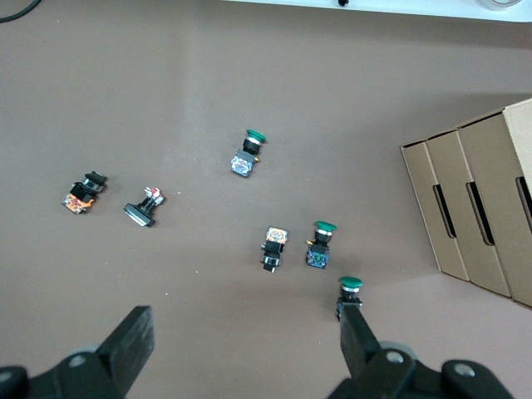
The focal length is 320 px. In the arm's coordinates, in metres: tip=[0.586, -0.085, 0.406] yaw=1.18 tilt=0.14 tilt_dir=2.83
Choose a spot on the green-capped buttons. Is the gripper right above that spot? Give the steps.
Green-capped buttons: pixel (322, 243)
Where the gripper would land: (263, 239)
Error right in the picture ≈ 0.104 m
Error up in the picture ≈ -0.008 m
Picture right, in the arm's axes = (cos(yaw), sin(yaw)) = (cos(1.18), sin(1.18)) = (0.381, 0.925)
Picture up, in the arm's axes = (-sin(yaw), cos(yaw)) = (-0.925, 0.381)
Move = error right * picture right + error up * picture up = 0.104 * (0.381, 0.925) + (-0.008) * (-0.925, 0.381) = (0.047, 0.093) m
Target = tip + move = (0.586, -0.085) + (0.047, 0.093) = (0.633, 0.008) m
Length of the move = sqrt(0.047^2 + 0.093^2) = 0.104 m
Lined up (within 0.02 m)? 0.104 >= 0.02, so no
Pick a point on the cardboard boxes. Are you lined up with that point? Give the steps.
Cardboard boxes: pixel (486, 208)
Where the gripper would land: (263, 239)
Error right in the picture ≈ 0.290 m
Error up in the picture ≈ 0.051 m
Picture right, in the arm's axes = (cos(yaw), sin(yaw)) = (cos(1.18), sin(1.18)) = (0.381, 0.925)
Picture up, in the arm's axes = (-sin(yaw), cos(yaw)) = (-0.925, 0.381)
Move = error right * picture right + error up * picture up = 0.290 * (0.381, 0.925) + 0.051 * (-0.925, 0.381) = (0.063, 0.288) m
Target = tip + move = (0.586, -0.085) + (0.063, 0.288) = (0.649, 0.203) m
Length of the move = sqrt(0.063^2 + 0.288^2) = 0.295 m
Lined up (within 0.02 m)? 0.295 >= 0.02, so no
